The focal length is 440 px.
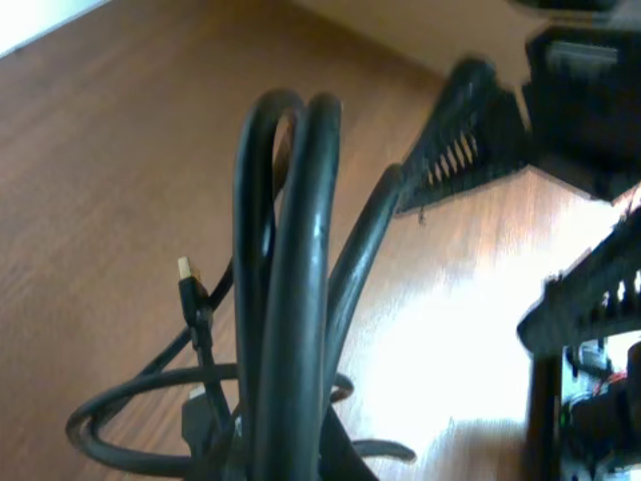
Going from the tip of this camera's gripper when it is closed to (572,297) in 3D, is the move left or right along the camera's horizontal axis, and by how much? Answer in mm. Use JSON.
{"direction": "right", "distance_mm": 79}

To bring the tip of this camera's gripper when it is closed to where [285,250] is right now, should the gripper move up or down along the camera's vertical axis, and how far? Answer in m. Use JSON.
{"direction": "up", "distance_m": 0.032}

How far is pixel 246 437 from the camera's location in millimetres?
64

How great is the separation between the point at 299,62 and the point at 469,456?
585 millimetres

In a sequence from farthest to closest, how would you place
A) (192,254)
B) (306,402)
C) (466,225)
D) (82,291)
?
1. (466,225)
2. (192,254)
3. (82,291)
4. (306,402)

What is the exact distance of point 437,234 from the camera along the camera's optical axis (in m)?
0.559

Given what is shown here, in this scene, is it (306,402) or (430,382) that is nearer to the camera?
(306,402)

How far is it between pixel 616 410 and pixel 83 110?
62.3 centimetres

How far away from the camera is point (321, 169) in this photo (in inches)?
2.89

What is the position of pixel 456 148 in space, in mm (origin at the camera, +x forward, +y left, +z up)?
(212, -65, 44)

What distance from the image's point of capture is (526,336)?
0.134 metres

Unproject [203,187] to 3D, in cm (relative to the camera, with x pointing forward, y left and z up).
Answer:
(48.8, 13.4, 6.0)

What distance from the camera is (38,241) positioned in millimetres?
391

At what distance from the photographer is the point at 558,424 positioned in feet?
1.385

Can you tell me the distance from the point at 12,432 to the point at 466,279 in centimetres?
47.0

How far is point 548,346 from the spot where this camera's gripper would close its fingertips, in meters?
0.087

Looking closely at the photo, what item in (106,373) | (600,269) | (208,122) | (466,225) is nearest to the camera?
(600,269)

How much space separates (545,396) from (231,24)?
2.230 ft

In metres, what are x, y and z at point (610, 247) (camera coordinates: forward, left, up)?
(0.122, -0.079, -0.002)

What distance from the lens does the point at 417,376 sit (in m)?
0.435

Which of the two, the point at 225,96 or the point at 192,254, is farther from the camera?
the point at 225,96

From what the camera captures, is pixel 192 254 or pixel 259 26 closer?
pixel 192 254

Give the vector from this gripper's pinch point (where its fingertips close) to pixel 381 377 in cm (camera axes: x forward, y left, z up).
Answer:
(32.7, -6.5, -9.8)

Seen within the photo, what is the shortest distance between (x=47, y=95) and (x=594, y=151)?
55.5 cm

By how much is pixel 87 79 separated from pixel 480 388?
585 mm

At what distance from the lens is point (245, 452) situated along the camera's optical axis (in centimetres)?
6.2

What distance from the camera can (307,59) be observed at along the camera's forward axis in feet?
2.299
